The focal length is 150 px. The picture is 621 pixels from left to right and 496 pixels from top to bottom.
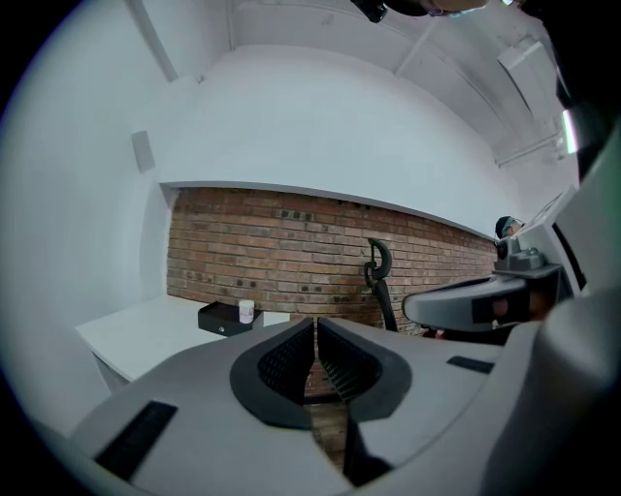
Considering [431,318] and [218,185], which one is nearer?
[431,318]

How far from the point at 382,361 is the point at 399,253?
1.039 meters

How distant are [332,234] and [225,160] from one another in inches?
28.08

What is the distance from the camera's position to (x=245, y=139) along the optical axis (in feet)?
2.118

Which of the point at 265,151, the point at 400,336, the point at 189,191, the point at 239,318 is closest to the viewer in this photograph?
the point at 400,336

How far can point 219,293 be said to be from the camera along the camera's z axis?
73.2cm

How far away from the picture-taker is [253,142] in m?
0.652

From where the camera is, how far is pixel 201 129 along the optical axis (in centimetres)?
60.2

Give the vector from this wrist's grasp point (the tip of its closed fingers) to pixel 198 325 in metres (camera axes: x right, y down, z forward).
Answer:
(-0.469, 0.270, 0.355)

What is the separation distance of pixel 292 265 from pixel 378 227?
0.599 metres

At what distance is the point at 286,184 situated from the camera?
0.675m

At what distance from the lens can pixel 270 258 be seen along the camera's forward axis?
790 mm

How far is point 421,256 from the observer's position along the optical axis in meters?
0.949

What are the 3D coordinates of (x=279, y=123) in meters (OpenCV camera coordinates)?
(-0.180, -0.690, 0.674)

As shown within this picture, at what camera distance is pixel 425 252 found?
95.8cm

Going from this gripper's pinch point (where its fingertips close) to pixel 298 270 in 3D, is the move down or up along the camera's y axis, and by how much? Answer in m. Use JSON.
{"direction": "down", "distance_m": 0.087}

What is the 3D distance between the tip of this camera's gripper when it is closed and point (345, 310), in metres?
0.826

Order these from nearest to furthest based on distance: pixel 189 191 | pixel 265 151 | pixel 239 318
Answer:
1. pixel 239 318
2. pixel 265 151
3. pixel 189 191

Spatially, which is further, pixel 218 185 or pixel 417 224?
pixel 417 224

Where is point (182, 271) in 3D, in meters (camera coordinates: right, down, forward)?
(-0.767, 0.155, 0.701)

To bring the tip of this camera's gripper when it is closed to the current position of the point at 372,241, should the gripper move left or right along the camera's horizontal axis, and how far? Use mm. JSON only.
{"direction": "right", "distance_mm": 254}

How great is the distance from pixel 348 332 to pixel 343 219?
829 mm

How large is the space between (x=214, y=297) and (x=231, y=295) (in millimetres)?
105

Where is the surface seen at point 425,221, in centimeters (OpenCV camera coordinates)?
(88.7, -19.2, 97.3)

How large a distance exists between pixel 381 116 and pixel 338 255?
1.033 meters

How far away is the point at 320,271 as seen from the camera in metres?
0.827
